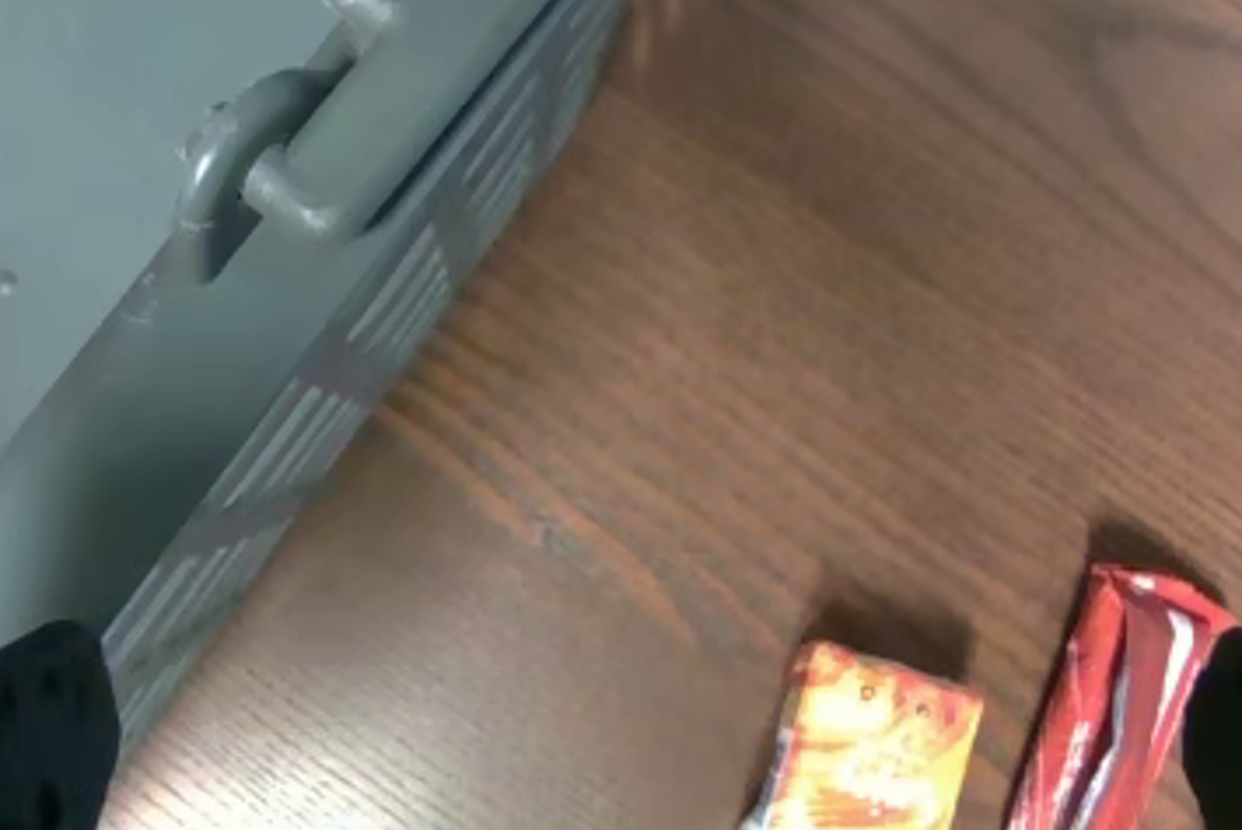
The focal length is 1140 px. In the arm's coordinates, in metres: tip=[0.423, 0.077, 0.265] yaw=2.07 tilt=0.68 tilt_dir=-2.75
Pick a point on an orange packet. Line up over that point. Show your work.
Orange packet: at (848, 828)
Spot straight below the gripper: (562, 584)
Gap right in the image ≈ 0.083 m
Gap up in the image ≈ -0.066 m
Image right, in the arm's axes = (cos(yaw), sin(yaw)) = (cos(2.07), sin(2.07)) = (-0.479, 0.878)
Image up, in the arm's axes = (-sin(yaw), cos(yaw)) = (-0.878, -0.479)
Move = gap right · image right + gap up · image up = 0.083 · (-0.479, 0.878) + (-0.066) · (-0.878, -0.479) = (0.018, 0.104) m
New position = tip + move = (0.423, 0.077) + (0.018, 0.104) = (0.441, 0.181) m
Distance to move = √(0.018² + 0.104²) = 0.106 m
Lined up already (within 0.02 m)? 0.106 ≥ 0.02, so no
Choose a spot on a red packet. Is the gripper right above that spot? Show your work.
Red packet: at (1149, 625)
Spot straight below the gripper: (562, 584)
Gap right in the image ≈ 0.180 m
Gap up in the image ≈ -0.010 m
Image right, in the arm's axes = (cos(yaw), sin(yaw)) = (cos(2.07), sin(2.07)) = (-0.479, 0.878)
Image up, in the arm's axes = (-sin(yaw), cos(yaw)) = (-0.878, -0.479)
Move = gap right · image right + gap up · image up = 0.180 · (-0.479, 0.878) + (-0.010) · (-0.878, -0.479) = (-0.077, 0.163) m
New position = tip + move = (0.423, 0.077) + (-0.077, 0.163) = (0.346, 0.240) m
Distance to move = √((-0.077)² + 0.163²) = 0.180 m
Lined up (within 0.02 m)? 0.180 ≥ 0.02, so no
